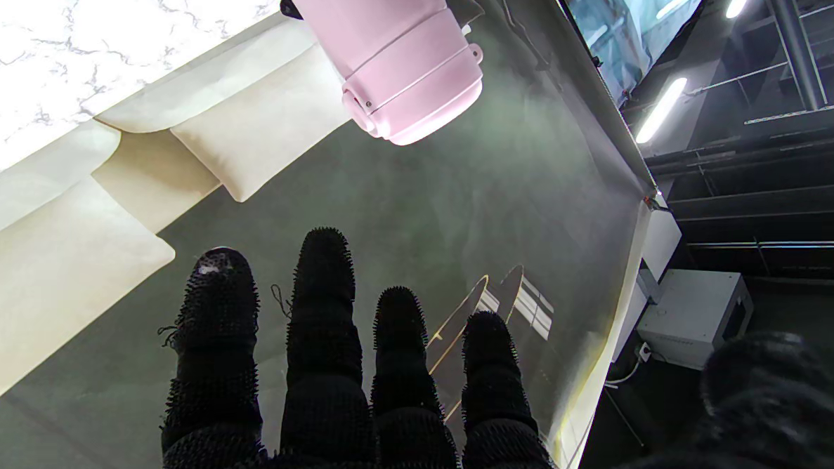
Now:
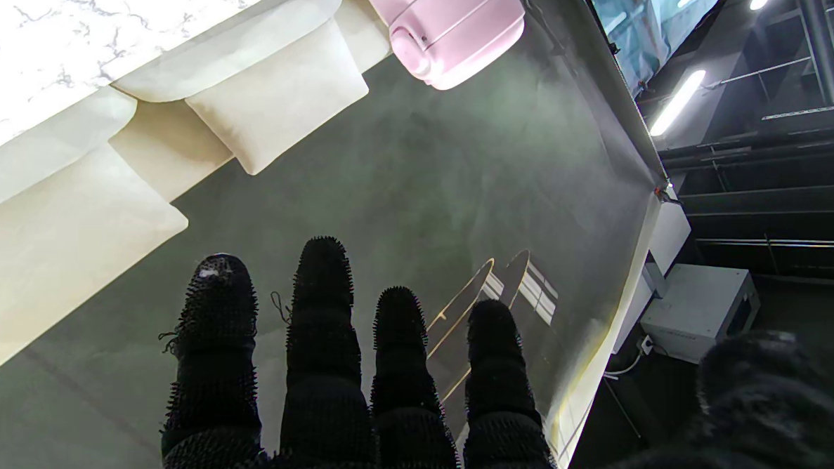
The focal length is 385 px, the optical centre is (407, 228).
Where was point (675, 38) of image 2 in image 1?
[656, 48]
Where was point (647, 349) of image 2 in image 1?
[645, 356]
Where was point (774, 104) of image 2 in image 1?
[755, 108]
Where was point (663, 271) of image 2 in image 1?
[657, 277]
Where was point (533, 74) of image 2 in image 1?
[519, 90]
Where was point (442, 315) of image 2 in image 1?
[438, 335]
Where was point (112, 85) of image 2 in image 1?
[95, 118]
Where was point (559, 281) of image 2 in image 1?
[554, 294]
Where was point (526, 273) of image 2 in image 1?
[521, 288]
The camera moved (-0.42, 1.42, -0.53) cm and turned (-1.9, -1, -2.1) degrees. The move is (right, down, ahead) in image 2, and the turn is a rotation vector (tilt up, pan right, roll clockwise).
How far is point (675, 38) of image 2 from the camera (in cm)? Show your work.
In image 1: (656, 48)
Lens distortion: small
With the camera's turn undone = (656, 48) rotated by (1.9, 1, 2.1) degrees = (677, 40)
Parallax in x = 677 - 675 = 2 px, too small to triangulate
Estimated depth ~ 228.4 cm
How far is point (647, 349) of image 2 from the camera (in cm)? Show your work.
In image 1: (645, 356)
Lens distortion: small
With the camera's turn undone = (645, 356) rotated by (1.9, 1, 2.1) degrees = (647, 352)
Parallax in y = 352 - 349 = 3 px, too small to triangulate
Estimated depth ~ 236.2 cm
